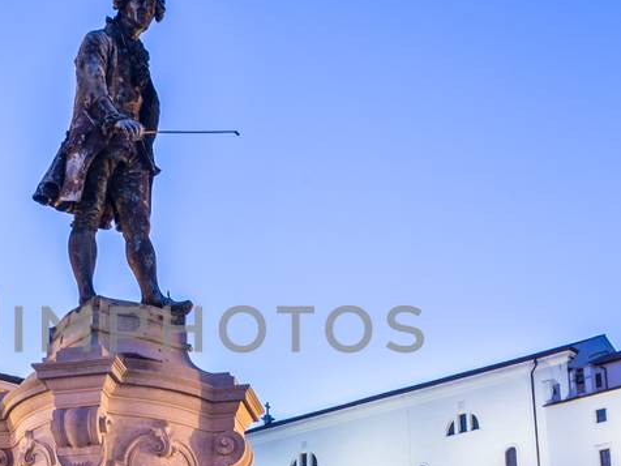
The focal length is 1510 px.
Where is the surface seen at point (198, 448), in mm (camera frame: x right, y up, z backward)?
(-826, -1597, -11113)

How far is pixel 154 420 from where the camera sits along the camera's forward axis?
35.7ft

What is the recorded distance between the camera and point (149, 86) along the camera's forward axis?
12.7m

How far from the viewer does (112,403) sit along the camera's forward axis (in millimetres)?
10797

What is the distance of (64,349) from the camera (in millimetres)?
11307

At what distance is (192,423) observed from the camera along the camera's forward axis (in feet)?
36.5

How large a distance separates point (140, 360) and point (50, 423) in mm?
819

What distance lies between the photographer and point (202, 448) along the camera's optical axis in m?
11.1

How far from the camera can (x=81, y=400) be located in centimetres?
1069

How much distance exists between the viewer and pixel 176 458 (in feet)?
35.8

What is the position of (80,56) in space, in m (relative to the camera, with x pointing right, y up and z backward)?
(-1.88, 1.44, -12.24)

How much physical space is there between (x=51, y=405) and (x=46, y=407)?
0.32 feet

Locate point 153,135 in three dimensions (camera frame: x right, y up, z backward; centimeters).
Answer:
(-130, 81, -1245)

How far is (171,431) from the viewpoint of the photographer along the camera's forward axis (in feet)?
35.9

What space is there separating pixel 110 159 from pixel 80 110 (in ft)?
1.61
